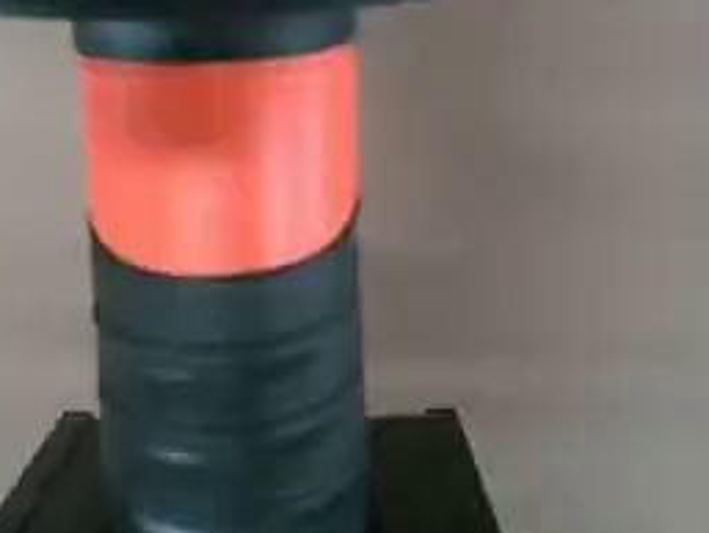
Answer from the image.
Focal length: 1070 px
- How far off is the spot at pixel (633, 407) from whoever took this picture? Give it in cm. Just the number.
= 33.8
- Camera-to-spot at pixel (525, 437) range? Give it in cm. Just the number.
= 34.1
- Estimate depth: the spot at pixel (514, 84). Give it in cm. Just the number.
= 29.6
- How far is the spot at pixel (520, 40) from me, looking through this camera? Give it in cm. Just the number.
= 29.1
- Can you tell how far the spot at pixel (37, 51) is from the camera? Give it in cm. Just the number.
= 28.8
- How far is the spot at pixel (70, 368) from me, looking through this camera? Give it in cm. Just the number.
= 32.6
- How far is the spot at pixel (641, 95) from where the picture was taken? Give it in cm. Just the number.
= 29.9
